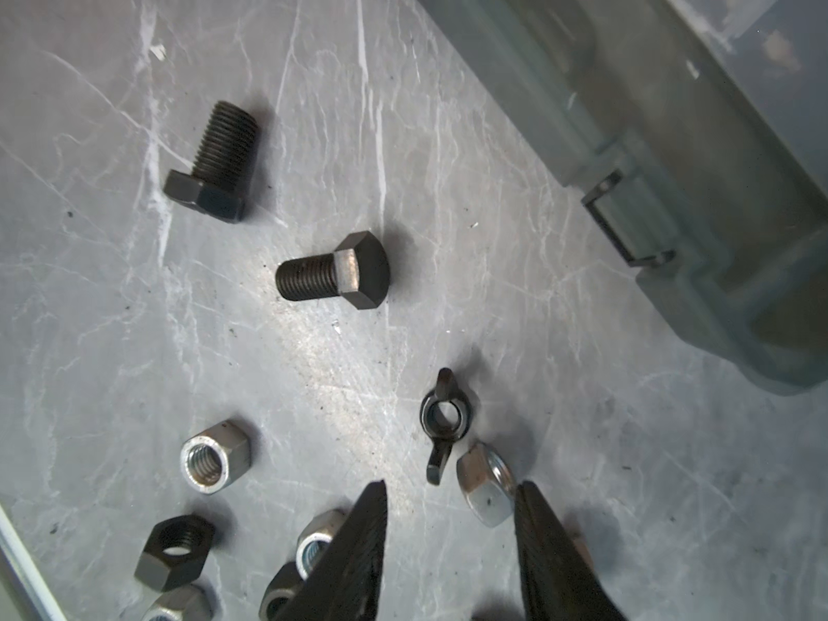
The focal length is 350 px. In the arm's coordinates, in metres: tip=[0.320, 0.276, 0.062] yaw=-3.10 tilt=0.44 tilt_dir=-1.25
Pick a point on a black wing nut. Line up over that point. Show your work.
Black wing nut: pixel (442, 417)
Spot straight below the gripper: (460, 435)
Offset right in the picture ≈ -0.008 m
Offset up in the picture ≈ 0.005 m
Picture right, in the arm's axes = (cos(yaw), sin(yaw)) = (cos(-3.10), sin(-3.10)) = (-0.999, -0.042)
Picture up, in the arm's axes = (-sin(yaw), cos(yaw)) = (0.042, -0.999)
Move = offset right * picture right + offset up * picture up = -0.008 * (-0.999, -0.042) + 0.005 * (0.042, -0.999) = (0.008, -0.005) m
New position = tip + move = (0.320, 0.276) + (0.008, -0.005) = (0.328, 0.271) m
Length of the move = sqrt(0.008^2 + (-0.005)^2) = 0.009 m
Already lined up (within 0.02 m)? 0.009 < 0.02, so yes
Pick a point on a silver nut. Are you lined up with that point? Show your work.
Silver nut: pixel (484, 492)
Spot straight below the gripper: (460, 435)
Offset right in the picture ≈ 0.010 m
Offset up in the picture ≈ -0.011 m
Picture right, in the arm's axes = (cos(yaw), sin(yaw)) = (cos(-3.10), sin(-3.10)) = (-0.999, -0.042)
Picture up, in the arm's axes = (-sin(yaw), cos(yaw)) = (0.042, -0.999)
Move = offset right * picture right + offset up * picture up = 0.010 * (-0.999, -0.042) + (-0.011) * (0.042, -0.999) = (-0.010, 0.011) m
New position = tip + move = (0.320, 0.276) + (-0.010, 0.011) = (0.310, 0.287) m
Length of the move = sqrt((-0.010)^2 + 0.011^2) = 0.015 m
Lined up (within 0.02 m)? 0.015 < 0.02, so yes
